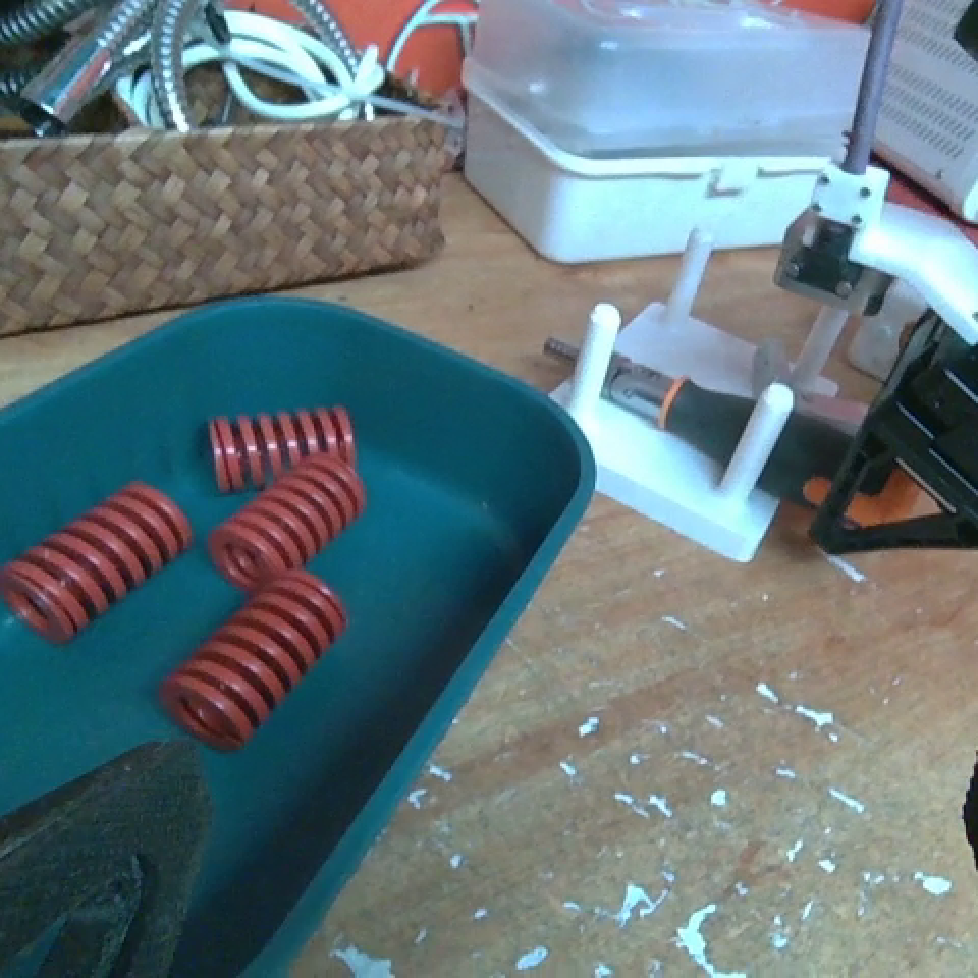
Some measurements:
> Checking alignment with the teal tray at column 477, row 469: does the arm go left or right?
I'd say left.
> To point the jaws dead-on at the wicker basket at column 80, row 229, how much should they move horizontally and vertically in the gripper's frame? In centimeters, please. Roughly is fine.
You'd move 22cm left and 3cm up.
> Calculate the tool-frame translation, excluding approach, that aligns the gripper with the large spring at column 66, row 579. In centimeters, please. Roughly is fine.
It's 16cm left and 5cm down in the gripper's frame.
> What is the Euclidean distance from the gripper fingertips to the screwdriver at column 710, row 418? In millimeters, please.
It measures 281mm.
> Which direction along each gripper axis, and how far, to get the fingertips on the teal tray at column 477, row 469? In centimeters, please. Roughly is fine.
The fingertips will meet the teal tray at column 477, row 469 after a gripper-frame move of 4cm left, 6cm down and 22cm forward.
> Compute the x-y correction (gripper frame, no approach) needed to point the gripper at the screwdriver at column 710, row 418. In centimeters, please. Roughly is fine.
To line the gripper up with the screwdriver at column 710, row 418 in its own frame, it should move 6cm right and 5cm down.
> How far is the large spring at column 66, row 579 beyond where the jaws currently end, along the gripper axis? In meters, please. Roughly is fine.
Around 0.13m to go.
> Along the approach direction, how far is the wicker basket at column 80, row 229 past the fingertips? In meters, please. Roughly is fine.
Roughly 0.28m ahead of the tips.
